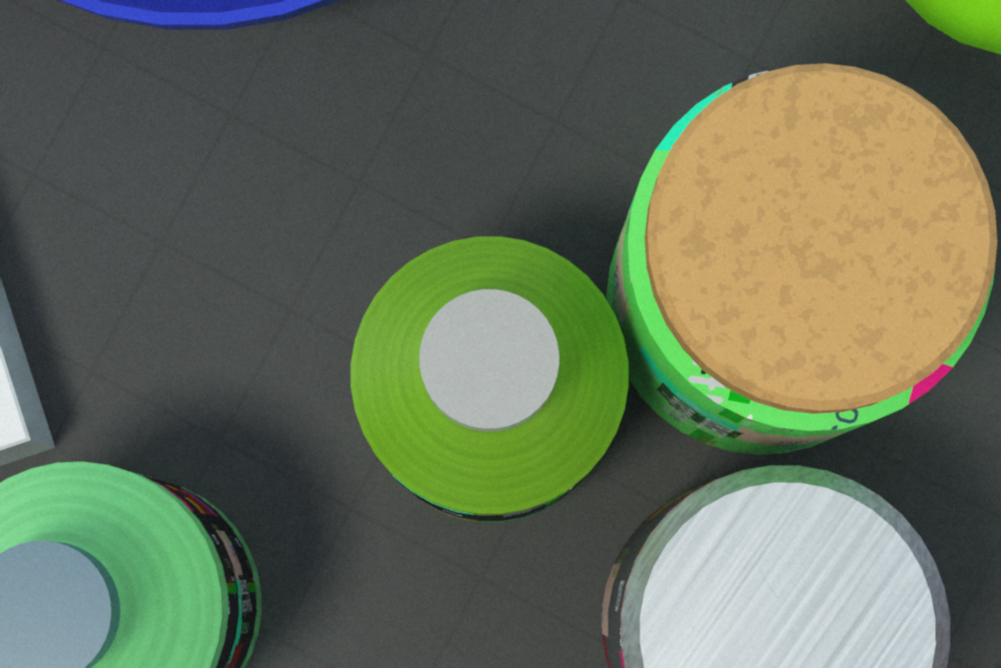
<question>Checking: how far is the bottle at 489,378 from my camera right now?
A: 54.2 centimetres
B: 77.0 centimetres</question>
<answer>A: 54.2 centimetres</answer>
<question>Depth reading at the jar at 801,259?
A: 31.9 centimetres
B: 54.6 centimetres</question>
<answer>B: 54.6 centimetres</answer>
<question>Is the point at 42,151 set back farther from the camera than the point at 367,382?
A: No
B: Yes</question>
<answer>B: Yes</answer>
<question>Estimate how far from the lens the point at 775,594 is.
A: 34.1 centimetres
B: 56.4 centimetres</question>
<answer>B: 56.4 centimetres</answer>
<question>Report the depth value at the point at 346,356.
A: 33.5 centimetres
B: 67.9 centimetres</question>
<answer>B: 67.9 centimetres</answer>
<question>does the point at 872,435 exceed 30 centimetres in distance from the camera
A: No
B: Yes</question>
<answer>B: Yes</answer>
